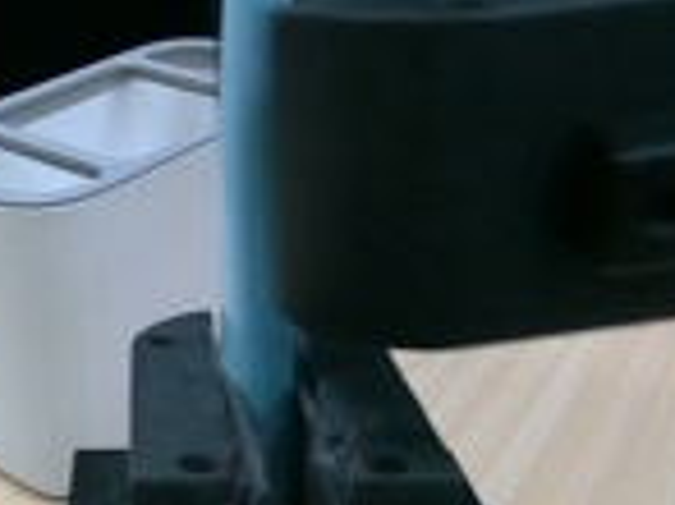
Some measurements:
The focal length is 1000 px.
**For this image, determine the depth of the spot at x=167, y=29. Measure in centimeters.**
about 119 cm

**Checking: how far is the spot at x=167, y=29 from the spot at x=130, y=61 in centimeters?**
about 86 cm

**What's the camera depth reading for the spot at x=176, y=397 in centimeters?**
about 10 cm

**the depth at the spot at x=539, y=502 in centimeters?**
about 34 cm

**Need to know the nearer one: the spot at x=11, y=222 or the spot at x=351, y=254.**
the spot at x=351, y=254

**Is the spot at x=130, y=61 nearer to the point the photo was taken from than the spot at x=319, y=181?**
nope

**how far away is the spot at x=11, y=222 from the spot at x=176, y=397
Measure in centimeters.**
about 17 cm

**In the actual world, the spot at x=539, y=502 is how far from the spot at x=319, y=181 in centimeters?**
about 30 cm

